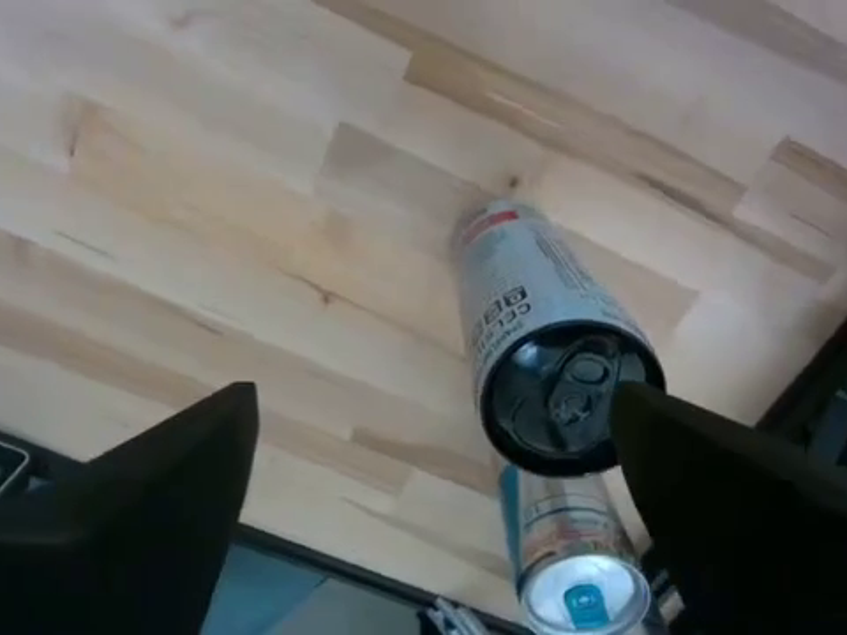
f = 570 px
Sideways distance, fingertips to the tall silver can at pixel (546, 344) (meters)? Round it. Right: 0.03 m.
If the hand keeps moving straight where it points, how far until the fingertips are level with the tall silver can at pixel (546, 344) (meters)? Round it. 0.05 m.
